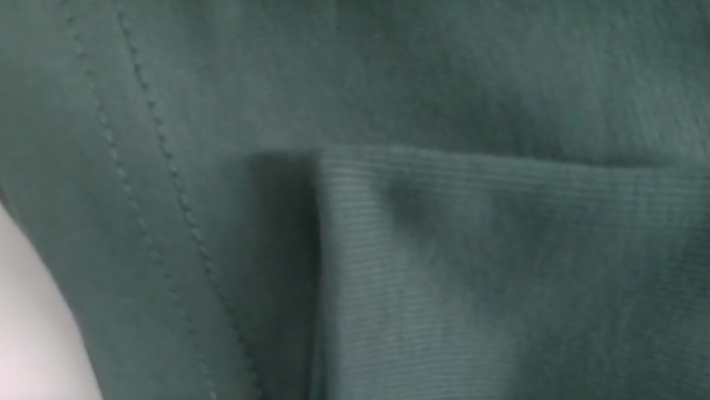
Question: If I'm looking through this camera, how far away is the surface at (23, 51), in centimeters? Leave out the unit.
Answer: 11.5

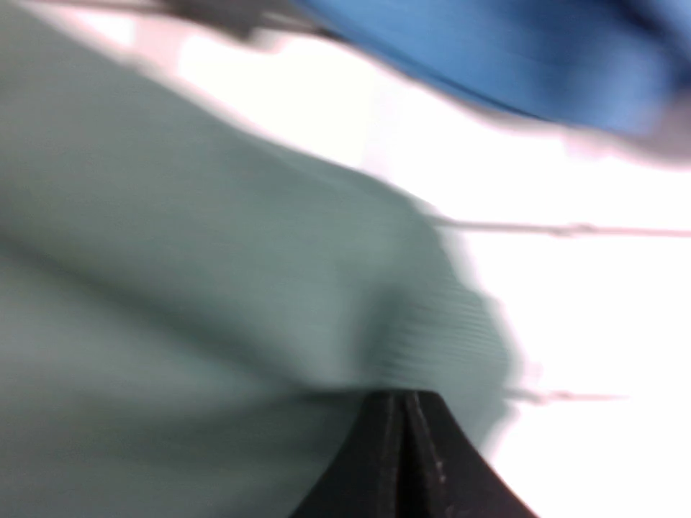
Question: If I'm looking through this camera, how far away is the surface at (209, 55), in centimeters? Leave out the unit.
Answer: 12.7

